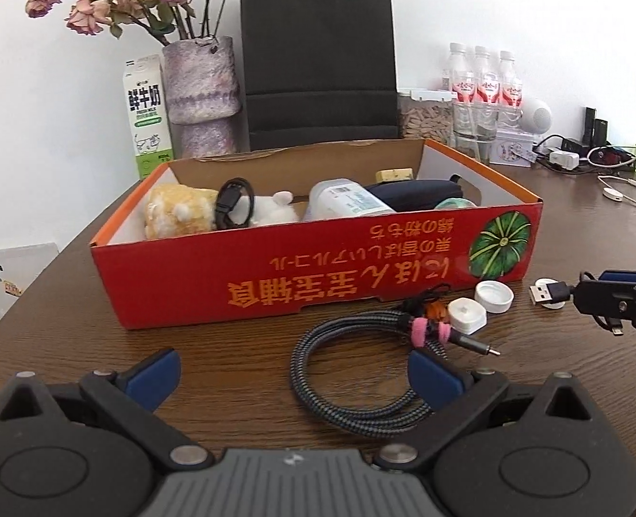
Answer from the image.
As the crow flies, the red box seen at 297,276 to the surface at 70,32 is 0.79m.
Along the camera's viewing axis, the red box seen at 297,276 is 0.23m out.
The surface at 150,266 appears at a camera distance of 0.21m.
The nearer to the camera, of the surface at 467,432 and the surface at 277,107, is the surface at 467,432.
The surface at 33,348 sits 0.22m from the camera.
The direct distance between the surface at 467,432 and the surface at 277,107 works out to 0.58m.
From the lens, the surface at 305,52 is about 0.53m away.
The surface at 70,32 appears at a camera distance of 0.53m.
